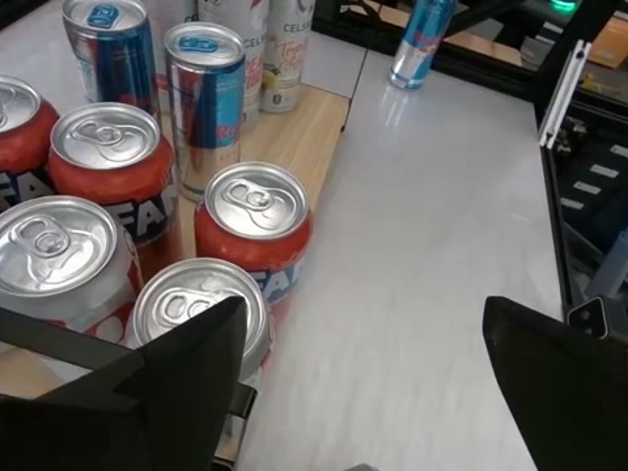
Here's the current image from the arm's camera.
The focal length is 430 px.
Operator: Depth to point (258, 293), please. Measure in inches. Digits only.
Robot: 7.6
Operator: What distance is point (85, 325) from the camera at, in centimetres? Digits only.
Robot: 19.2
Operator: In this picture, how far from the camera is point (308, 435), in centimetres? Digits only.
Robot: 32.6
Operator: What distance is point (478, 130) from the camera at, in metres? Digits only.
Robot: 0.616
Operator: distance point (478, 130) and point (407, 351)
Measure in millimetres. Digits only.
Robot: 382
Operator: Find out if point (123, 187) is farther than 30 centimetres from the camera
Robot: Nope
